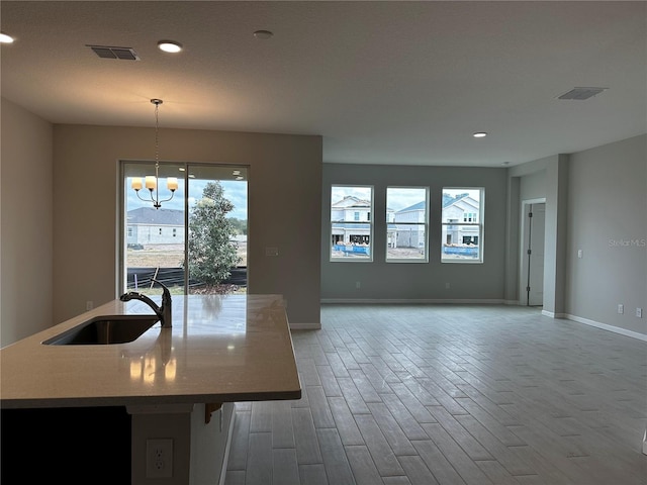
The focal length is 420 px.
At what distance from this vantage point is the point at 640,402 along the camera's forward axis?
3381 millimetres

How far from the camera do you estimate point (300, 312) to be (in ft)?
19.5

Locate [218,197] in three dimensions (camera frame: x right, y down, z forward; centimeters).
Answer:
(-147, -63, 583)

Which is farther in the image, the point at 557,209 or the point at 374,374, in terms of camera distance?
the point at 557,209

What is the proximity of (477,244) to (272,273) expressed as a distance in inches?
192

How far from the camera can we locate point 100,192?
550cm

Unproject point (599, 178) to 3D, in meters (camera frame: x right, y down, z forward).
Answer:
(4.15, -0.96, 6.26)

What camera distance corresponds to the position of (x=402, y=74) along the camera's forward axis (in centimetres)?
355

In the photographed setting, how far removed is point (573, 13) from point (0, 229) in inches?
211

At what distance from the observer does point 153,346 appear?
1.63 metres

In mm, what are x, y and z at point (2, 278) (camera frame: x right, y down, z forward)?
(-3384, 378, 4391)

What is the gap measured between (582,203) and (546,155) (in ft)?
3.43

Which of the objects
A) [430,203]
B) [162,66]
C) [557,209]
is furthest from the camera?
[430,203]

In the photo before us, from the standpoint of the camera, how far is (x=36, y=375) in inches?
50.2

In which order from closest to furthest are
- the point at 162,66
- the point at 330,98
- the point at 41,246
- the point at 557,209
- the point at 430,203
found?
the point at 162,66, the point at 330,98, the point at 41,246, the point at 557,209, the point at 430,203

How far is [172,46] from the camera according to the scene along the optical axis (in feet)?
10.1

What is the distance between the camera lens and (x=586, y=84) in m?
3.72

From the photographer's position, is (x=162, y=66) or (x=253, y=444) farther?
(x=162, y=66)

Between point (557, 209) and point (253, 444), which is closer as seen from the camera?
point (253, 444)

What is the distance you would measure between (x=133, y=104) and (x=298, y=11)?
2.77m

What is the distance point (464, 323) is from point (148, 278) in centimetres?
477

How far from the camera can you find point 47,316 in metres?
5.32

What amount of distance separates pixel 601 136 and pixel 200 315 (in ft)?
19.4
